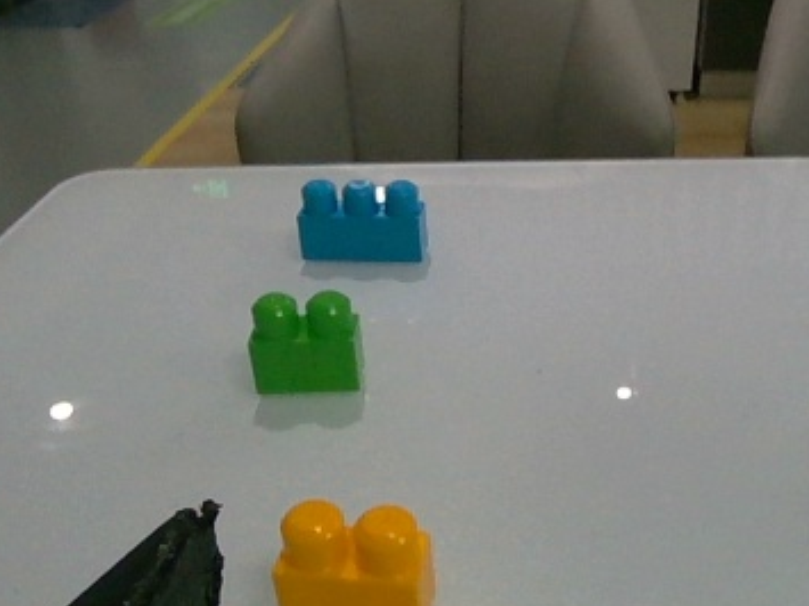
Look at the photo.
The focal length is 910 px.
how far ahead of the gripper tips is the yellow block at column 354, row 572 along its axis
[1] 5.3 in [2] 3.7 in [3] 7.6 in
3
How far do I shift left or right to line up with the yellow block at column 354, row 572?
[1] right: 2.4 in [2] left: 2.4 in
2
